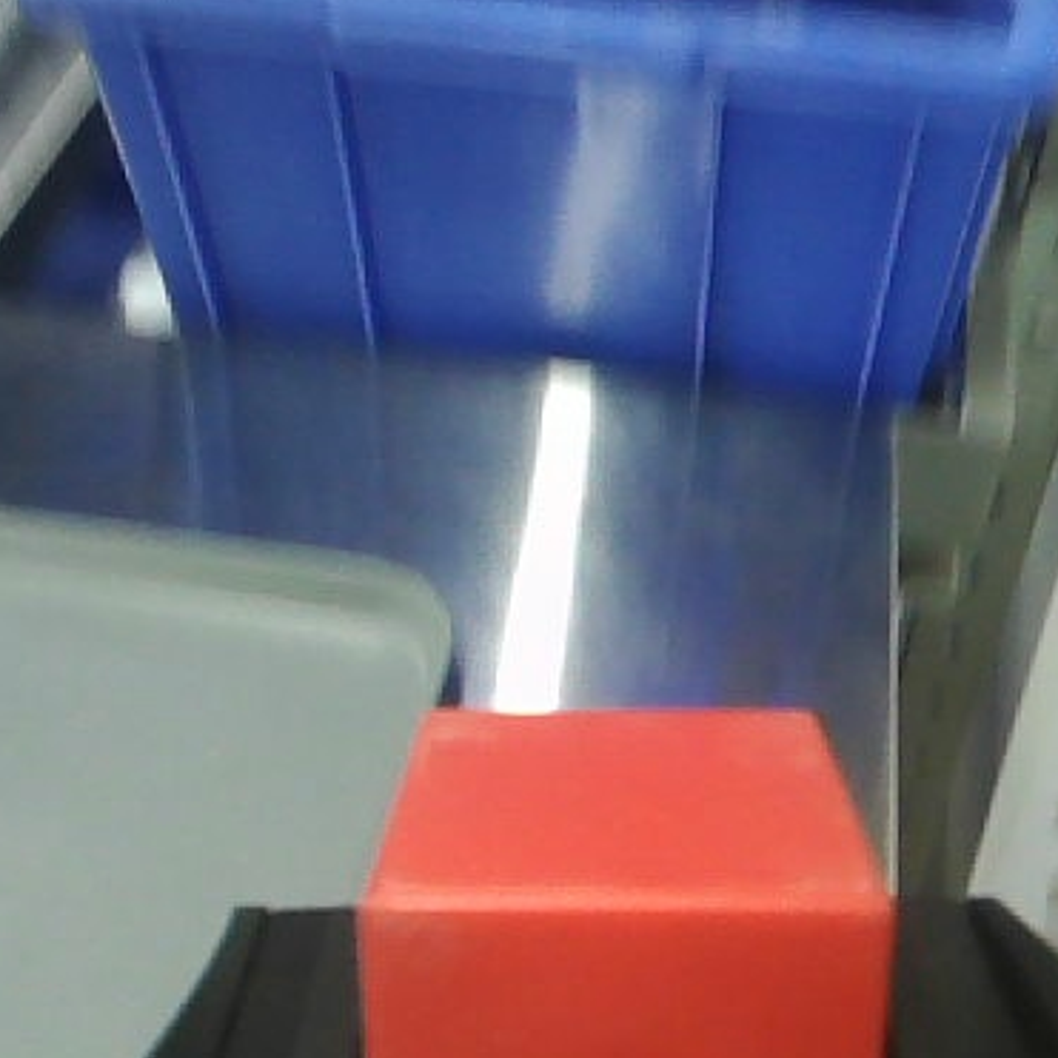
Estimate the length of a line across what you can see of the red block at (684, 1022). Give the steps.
Physical span ≈ 3.1 cm
Edge pixels: (366, 1022), (885, 1022)
Apparent span = 885 − 366 = 519 px
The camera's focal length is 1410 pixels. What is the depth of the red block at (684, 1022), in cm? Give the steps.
Distance = focal length × physical span ÷ apparent span = 1410 × 3.1 ÷ 519 = 8.4 cm
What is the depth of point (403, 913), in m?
0.084
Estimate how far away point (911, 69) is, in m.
0.449
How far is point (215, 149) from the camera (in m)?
0.514
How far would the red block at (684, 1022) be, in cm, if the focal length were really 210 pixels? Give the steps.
Distance = focal length × physical span ÷ apparent span = 210 × 3.1 ÷ 519 = 1.3 cm
